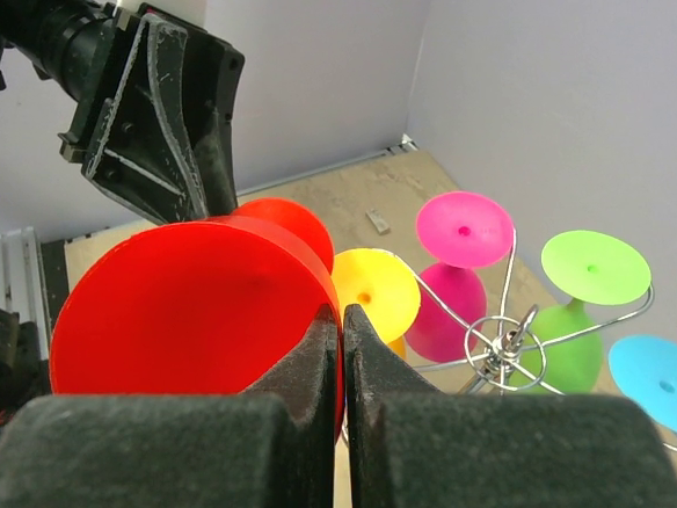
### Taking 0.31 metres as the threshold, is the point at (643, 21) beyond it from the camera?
Yes.

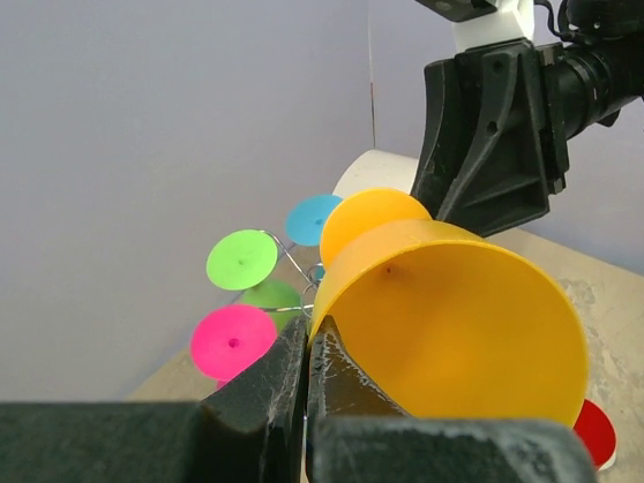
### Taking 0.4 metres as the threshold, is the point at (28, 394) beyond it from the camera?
Yes.

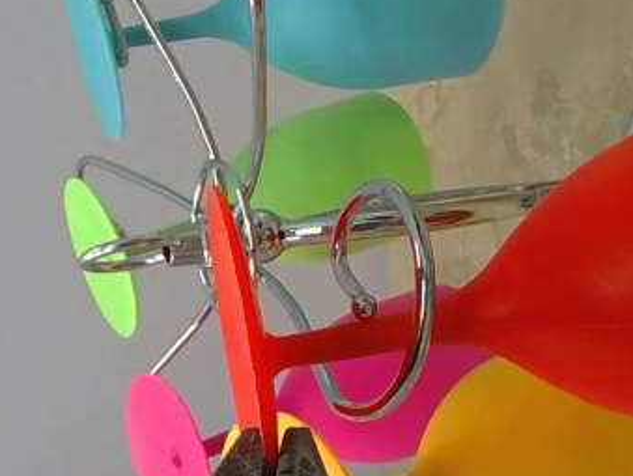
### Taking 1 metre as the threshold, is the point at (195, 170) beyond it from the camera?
No.

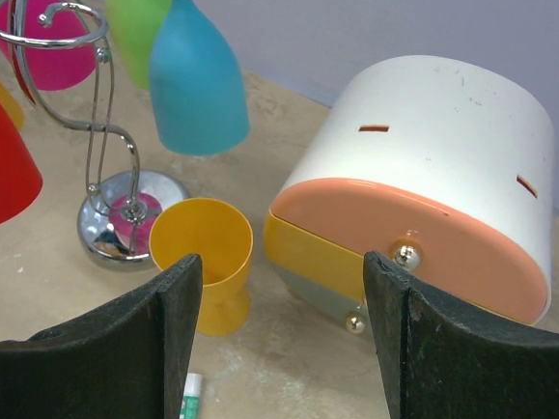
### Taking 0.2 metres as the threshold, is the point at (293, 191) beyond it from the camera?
Yes.

